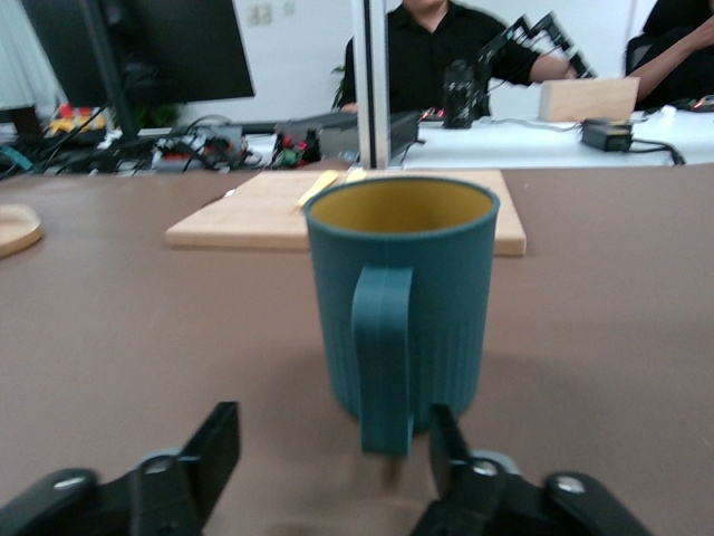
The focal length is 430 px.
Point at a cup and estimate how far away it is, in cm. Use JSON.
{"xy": [403, 245], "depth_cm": 14.8}
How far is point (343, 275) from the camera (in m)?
0.161
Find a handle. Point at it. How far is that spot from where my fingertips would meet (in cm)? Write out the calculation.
Where the fingertips would meet: pixel (333, 436), depth ≈ 16.4 cm
Handle: pixel (380, 302), depth ≈ 14.1 cm
Forward = object depth - fingertip depth = 14.1 - 16.4 = -2.3 cm
Right of the fingertips ≈ 1.7 cm
Down from the fingertips ≈ -5.3 cm
Straight-line distance = sqrt(forward^2 + right^2 + down^2) = sqrt((-2.3)^2 + 1.7^2 + (-5.3)^2) = 6.0 cm
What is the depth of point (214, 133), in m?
0.801
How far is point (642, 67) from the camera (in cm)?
118.4
